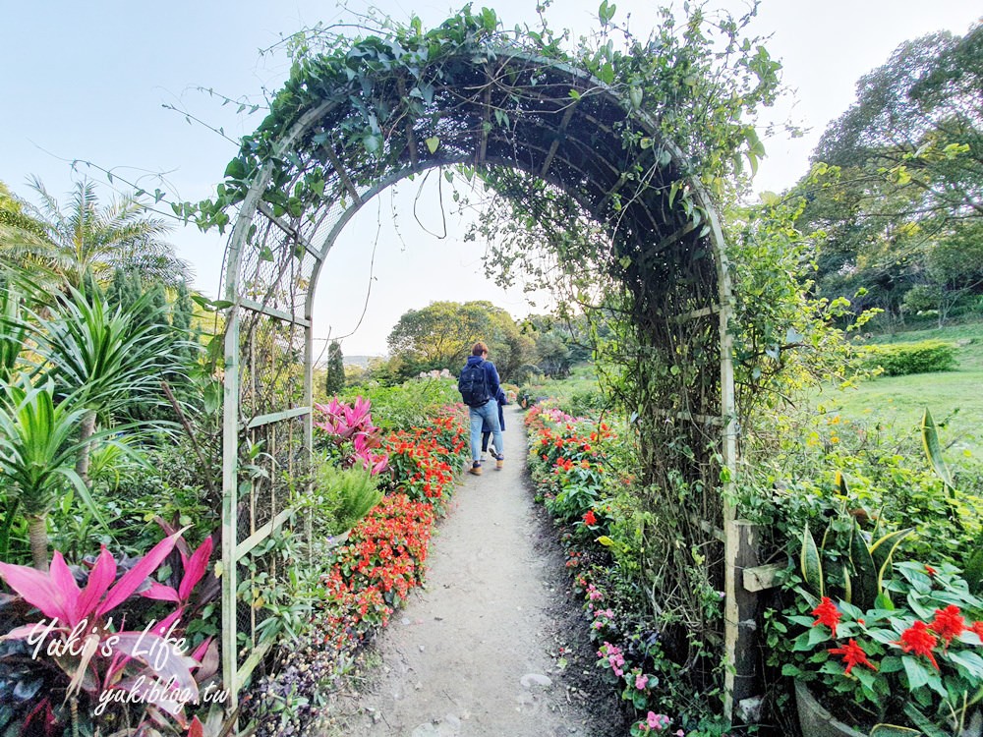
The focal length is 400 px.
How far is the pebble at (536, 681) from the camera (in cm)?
213.1
